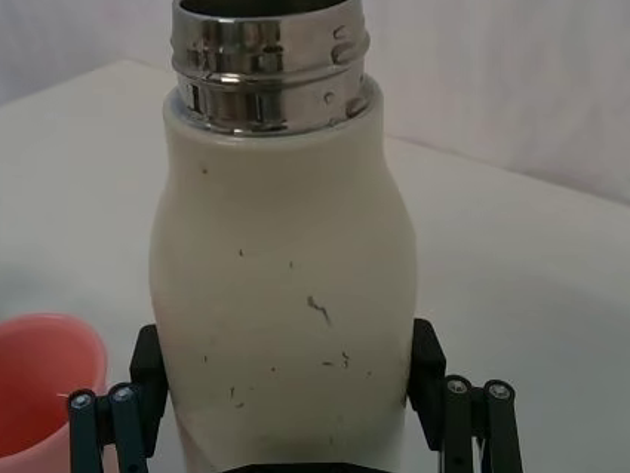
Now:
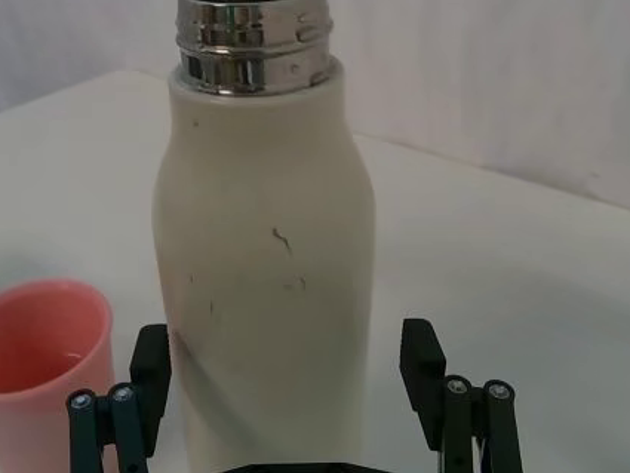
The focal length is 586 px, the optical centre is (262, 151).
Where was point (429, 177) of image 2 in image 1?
[450, 180]
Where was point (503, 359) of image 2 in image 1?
[542, 394]
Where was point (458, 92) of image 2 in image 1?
[483, 90]
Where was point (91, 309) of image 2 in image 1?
[84, 351]
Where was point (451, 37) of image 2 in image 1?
[476, 31]
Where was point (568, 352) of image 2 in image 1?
[614, 385]
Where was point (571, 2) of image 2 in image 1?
out of view
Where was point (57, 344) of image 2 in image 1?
[46, 392]
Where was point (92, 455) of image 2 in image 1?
on the gripper
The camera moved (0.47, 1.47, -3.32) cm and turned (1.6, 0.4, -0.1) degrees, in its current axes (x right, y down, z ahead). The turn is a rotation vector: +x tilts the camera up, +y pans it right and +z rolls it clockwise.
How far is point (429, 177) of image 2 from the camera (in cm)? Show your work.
Same point in image 1: (450, 180)
Lens distortion: small
With the camera's turn undone = (450, 180) rotated by (-1.6, -0.4, 0.1) degrees = (446, 197)
Shift in y = 197 − 177 = 20 px
Pixels from centre = 197 − 151 = 46 px
Depth = (focal length × move down − pixels from centre × move ahead) ÷ shift = (586 × 1.47 − 46 × (-3.32)) ÷ 20 = (861.42 − (-152.72)) ÷ 20 = 1014.14 ÷ 20 = 50.7 cm
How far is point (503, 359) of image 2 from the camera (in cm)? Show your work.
Same point in image 1: (542, 394)
Lens distortion: small
With the camera's turn undone = (542, 394) rotated by (-1.6, -0.4, 0.1) degrees = (540, 413)
Shift in y = 413 − 359 = 54 px
Pixels from centre = 413 − 151 = 262 px
Depth = (focal length × move down − pixels from centre × move ahead) ÷ shift = (586 × 1.47 − 262 × (-3.32)) ÷ 54 = (861.42 − (-869.84)) ÷ 54 = 1731.26 ÷ 54 = 32.1 cm
